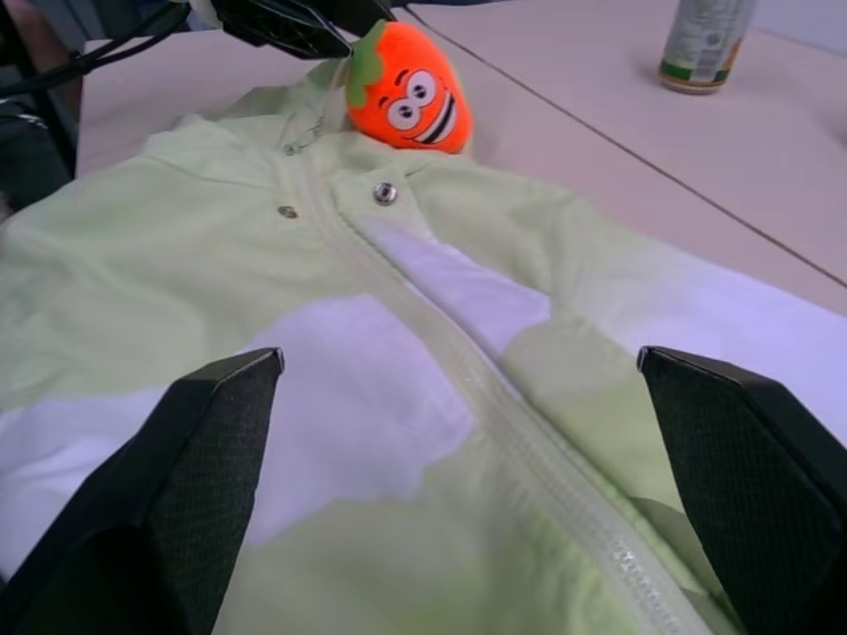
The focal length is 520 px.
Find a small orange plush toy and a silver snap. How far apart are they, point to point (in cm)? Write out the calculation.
Small orange plush toy: pixel (406, 102), depth: about 29.9 cm
Silver snap: pixel (384, 192), depth: about 28.7 cm
Gap across the image: about 5.6 cm
Depth gap = 29.9 - 28.7 = 1.2 cm
Distance = sqrt(gap across the image^2 + depth gap^2) = sqrt(5.6^2 + 1.2^2) = 5.7 cm
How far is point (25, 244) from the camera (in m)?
0.232
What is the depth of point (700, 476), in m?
0.081
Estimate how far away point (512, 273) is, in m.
0.241
